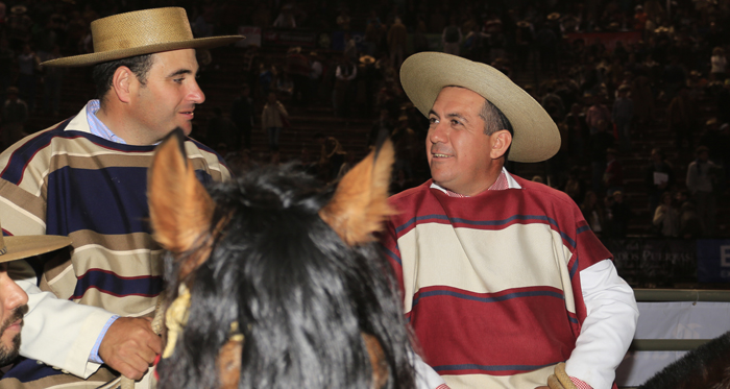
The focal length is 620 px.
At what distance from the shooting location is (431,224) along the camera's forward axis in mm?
2445

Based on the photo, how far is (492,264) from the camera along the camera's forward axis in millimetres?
2365

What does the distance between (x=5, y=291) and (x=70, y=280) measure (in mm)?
440

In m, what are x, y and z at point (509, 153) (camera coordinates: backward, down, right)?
(-2.92, -0.19, 0.68)

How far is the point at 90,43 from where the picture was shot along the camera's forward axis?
14930 millimetres

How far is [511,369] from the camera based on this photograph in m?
2.24

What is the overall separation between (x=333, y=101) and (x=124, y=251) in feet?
49.5

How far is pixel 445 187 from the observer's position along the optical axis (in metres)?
2.57

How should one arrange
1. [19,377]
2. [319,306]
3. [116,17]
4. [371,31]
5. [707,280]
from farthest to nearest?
[371,31] > [707,280] > [116,17] > [19,377] > [319,306]

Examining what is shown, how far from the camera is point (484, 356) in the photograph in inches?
88.7

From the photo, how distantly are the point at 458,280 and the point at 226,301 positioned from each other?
1.47 m

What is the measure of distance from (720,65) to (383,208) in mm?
18076

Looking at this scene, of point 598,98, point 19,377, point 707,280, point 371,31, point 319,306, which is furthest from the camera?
point 371,31

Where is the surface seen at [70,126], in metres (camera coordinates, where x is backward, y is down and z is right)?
(-2.20, -0.24, -1.04)

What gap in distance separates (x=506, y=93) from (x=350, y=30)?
1920 centimetres

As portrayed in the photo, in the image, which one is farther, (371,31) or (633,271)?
(371,31)

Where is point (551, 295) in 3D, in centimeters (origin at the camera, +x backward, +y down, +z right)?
(-235, 38, 70)

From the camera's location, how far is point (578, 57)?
1833 cm

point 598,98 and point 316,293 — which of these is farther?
point 598,98

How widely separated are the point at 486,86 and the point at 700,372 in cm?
130

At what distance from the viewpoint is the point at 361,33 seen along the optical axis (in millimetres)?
20672

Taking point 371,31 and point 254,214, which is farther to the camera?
point 371,31

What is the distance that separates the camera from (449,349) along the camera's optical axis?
7.45ft
